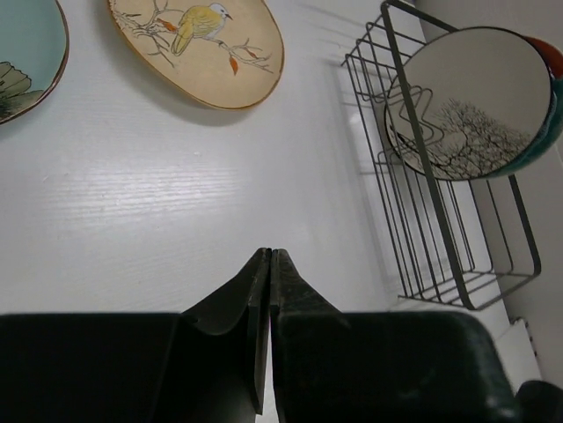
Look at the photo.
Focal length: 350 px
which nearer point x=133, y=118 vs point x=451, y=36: point x=133, y=118
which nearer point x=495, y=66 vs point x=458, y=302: point x=495, y=66
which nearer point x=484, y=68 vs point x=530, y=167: point x=484, y=68
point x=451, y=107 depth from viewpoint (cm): 49
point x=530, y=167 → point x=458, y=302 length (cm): 32
